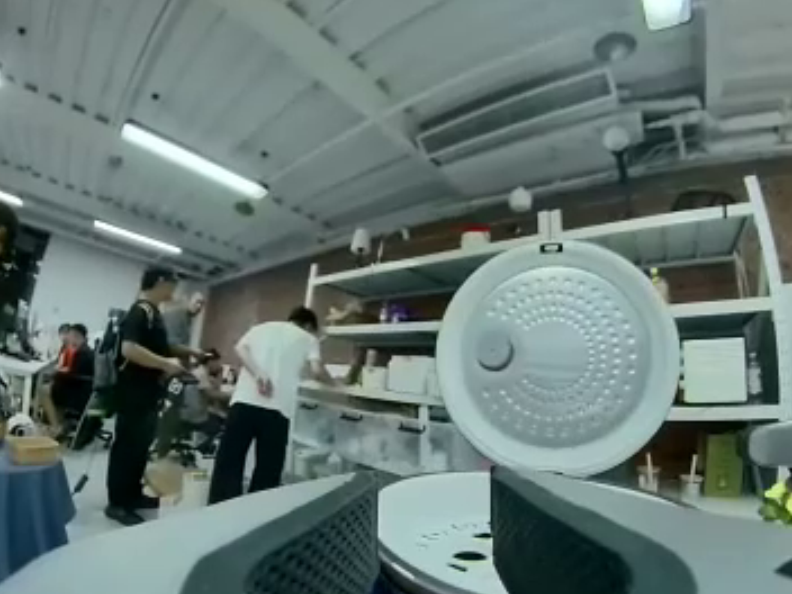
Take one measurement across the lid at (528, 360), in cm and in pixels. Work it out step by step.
True span ≈ 26.3 cm
Edges: (437, 360), (678, 360)
Span in the image = 678 - 437 = 241 px
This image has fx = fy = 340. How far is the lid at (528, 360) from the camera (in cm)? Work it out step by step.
Depth = focal length * true span / span in the image = 340 * 26.3 / 241 = 37.1 cm
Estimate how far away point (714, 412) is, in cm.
105.8
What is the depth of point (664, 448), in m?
1.582
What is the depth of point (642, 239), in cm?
150.8
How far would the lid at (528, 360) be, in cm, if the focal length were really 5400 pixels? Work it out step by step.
Depth = focal length * true span / span in the image = 5400 * 26.3 / 241 = 589.3 cm
